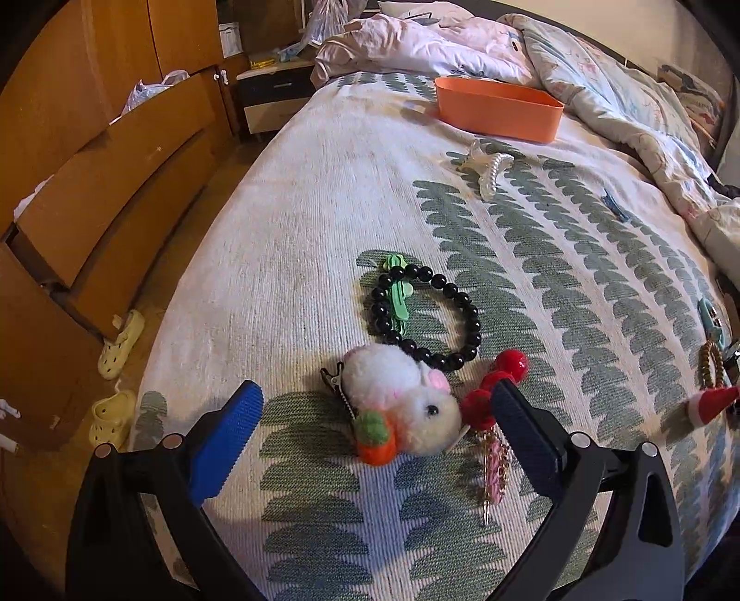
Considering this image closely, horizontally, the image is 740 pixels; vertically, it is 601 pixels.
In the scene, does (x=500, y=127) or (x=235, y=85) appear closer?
(x=500, y=127)

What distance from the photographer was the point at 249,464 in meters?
0.112

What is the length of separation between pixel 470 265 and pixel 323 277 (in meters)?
0.100

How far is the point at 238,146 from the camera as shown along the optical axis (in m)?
1.291

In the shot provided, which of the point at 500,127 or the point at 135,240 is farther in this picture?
the point at 135,240

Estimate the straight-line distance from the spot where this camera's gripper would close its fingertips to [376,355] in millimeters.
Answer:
20

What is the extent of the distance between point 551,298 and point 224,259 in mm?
248

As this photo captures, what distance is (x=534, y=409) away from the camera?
79 millimetres

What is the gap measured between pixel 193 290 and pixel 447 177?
25.2cm

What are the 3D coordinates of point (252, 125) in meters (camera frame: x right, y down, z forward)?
(-0.631, -0.935, 1.212)

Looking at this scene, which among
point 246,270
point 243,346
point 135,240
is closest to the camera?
point 243,346

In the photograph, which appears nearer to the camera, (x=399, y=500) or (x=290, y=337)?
(x=399, y=500)

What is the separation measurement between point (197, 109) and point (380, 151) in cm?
88.2

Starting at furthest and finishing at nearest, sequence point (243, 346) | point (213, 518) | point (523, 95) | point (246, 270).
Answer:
1. point (523, 95)
2. point (246, 270)
3. point (243, 346)
4. point (213, 518)

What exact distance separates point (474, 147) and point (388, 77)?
1.732 feet

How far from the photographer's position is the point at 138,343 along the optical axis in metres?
0.628

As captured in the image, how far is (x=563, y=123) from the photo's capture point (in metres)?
0.432

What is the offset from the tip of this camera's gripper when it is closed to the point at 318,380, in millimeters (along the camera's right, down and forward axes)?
(-26, 5, 7)

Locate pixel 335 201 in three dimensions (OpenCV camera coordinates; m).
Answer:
(-0.030, -0.083, 0.224)

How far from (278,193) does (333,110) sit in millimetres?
268

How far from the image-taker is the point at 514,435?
0.083 metres

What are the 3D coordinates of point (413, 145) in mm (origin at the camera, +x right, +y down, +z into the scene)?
(49, -182, 296)

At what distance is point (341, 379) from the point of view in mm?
118

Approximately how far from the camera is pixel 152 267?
0.780 metres

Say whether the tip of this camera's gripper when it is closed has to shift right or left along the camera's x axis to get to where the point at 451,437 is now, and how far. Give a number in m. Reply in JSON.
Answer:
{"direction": "right", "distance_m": 0.032}

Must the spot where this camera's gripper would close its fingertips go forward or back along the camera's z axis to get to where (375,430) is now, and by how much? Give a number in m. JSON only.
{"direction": "back", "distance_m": 0.036}

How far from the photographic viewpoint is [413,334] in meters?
0.158
